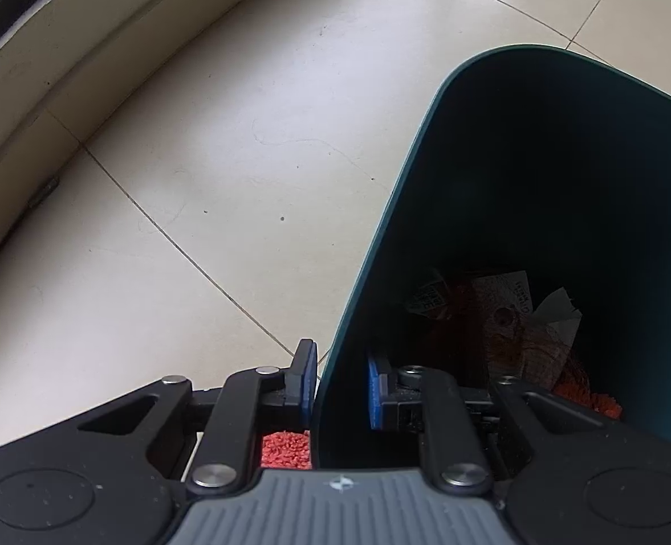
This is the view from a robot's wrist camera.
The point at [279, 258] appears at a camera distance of 47.9 cm.
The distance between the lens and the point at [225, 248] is 49.1 cm.
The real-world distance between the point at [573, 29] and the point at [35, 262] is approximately 91.5 cm.
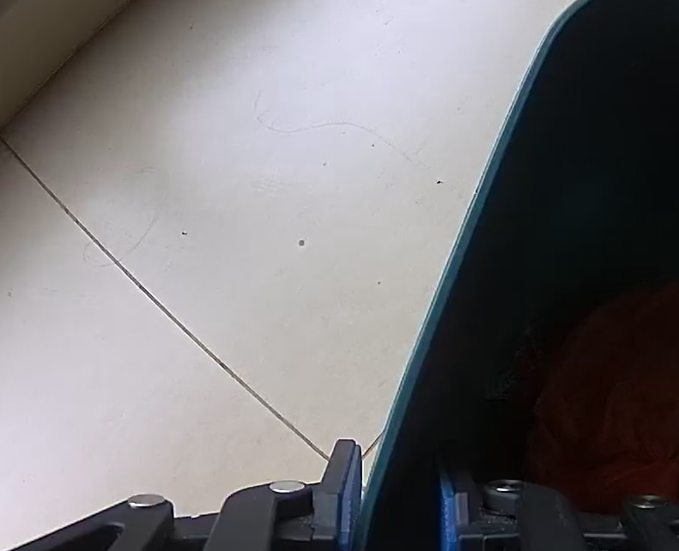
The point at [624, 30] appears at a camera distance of 18.1 cm.
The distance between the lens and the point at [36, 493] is 46.1 cm.
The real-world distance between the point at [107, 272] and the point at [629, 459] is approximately 41.8 cm.
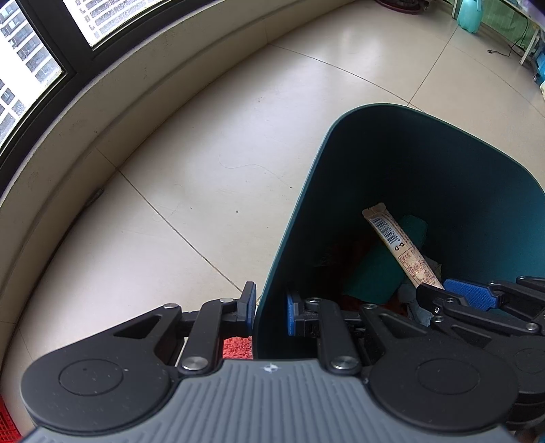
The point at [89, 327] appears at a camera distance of 43.8 cm.
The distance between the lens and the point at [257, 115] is 57.8 cm.
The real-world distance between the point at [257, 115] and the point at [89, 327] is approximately 64.0 cm.
